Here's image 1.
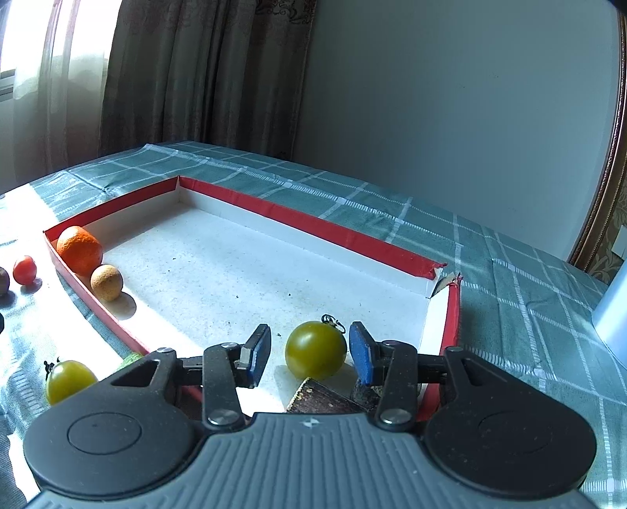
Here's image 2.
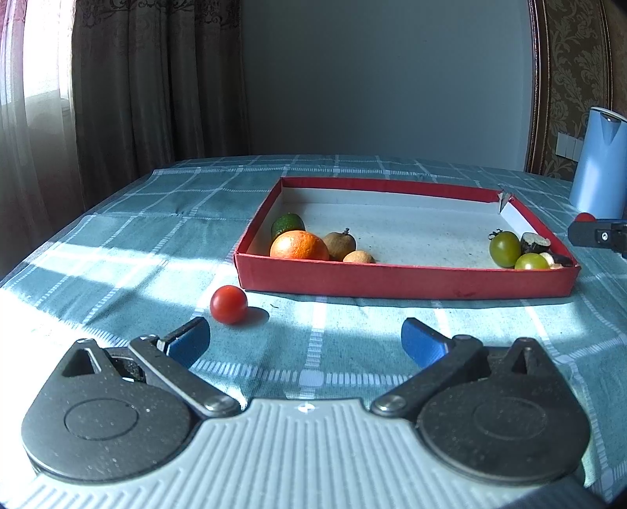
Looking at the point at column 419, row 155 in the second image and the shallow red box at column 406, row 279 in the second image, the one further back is the point at column 419, row 155 in the second image.
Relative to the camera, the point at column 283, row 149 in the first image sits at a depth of 1.27 m.
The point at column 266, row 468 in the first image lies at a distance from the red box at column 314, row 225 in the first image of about 0.24 m.
